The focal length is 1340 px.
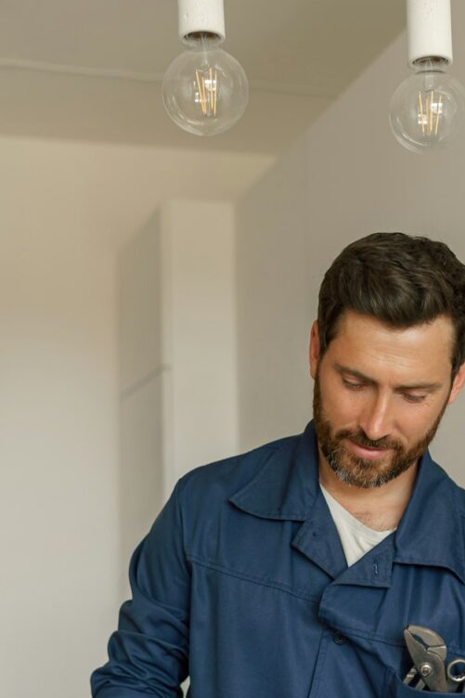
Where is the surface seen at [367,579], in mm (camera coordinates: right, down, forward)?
(166, 285, 1639)

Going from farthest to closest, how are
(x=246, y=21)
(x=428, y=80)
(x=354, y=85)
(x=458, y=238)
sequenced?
(x=246, y=21) > (x=354, y=85) > (x=458, y=238) > (x=428, y=80)

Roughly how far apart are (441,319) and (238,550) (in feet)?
1.30

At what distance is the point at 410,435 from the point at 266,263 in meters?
1.74

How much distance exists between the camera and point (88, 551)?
13.2ft

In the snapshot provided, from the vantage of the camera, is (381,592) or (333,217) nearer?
(381,592)

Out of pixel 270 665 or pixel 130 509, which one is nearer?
pixel 270 665

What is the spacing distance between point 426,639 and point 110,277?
275 cm

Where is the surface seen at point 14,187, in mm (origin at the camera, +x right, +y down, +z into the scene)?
(-668, -494, 4164)

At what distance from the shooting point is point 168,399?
357 centimetres

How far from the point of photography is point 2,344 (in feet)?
13.4

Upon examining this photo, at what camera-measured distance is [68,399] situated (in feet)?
13.5

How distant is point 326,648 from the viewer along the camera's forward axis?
64.8 inches

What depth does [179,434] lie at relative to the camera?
3562mm

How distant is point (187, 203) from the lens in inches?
144

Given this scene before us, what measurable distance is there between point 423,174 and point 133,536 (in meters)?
1.73

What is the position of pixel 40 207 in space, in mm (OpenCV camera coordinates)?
(-591, -433, 4178)

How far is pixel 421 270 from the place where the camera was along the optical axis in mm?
1684

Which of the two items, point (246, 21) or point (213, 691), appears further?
point (246, 21)

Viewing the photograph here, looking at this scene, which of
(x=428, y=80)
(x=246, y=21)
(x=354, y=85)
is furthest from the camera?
(x=246, y=21)

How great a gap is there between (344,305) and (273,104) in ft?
7.65

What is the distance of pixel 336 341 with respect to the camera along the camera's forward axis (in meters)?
1.71

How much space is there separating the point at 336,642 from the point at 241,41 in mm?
2180
